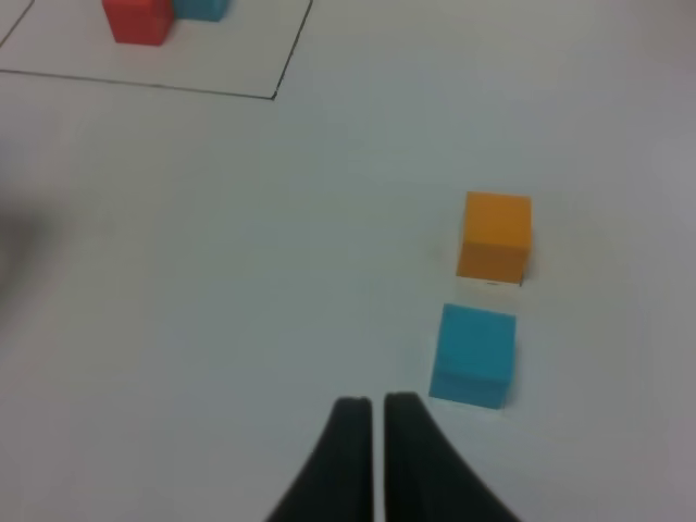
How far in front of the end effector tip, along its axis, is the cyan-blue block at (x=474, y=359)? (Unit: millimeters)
Something like 205 millimeters.
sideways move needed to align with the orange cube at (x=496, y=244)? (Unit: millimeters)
I'd say 87 millimeters to the right.
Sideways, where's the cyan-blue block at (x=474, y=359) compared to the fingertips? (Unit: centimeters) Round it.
7 centimeters to the right to line up with the cyan-blue block at (x=474, y=359).
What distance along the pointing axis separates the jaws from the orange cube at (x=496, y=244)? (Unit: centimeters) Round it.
Something like 27 centimeters.
